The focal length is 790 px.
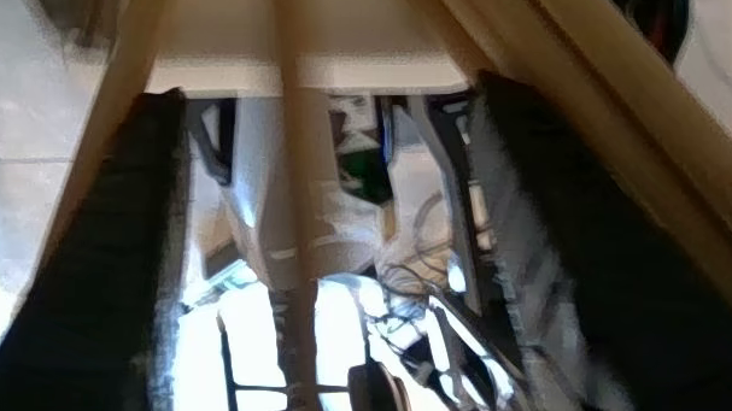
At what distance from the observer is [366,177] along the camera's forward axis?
86.0 centimetres

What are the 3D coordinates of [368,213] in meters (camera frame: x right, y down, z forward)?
(-0.001, 0.008, 0.888)

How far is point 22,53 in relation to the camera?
2.928 ft

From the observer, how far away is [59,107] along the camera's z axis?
3.255 feet

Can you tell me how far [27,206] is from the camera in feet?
3.80

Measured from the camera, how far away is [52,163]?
1.09 meters

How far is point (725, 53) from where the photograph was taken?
75.5 cm

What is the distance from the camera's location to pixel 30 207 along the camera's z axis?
3.808 feet

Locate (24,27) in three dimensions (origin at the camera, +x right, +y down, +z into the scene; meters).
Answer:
(-0.400, -0.208, 0.862)

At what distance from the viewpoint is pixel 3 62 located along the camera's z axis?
2.944 feet

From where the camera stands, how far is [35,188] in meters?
1.12
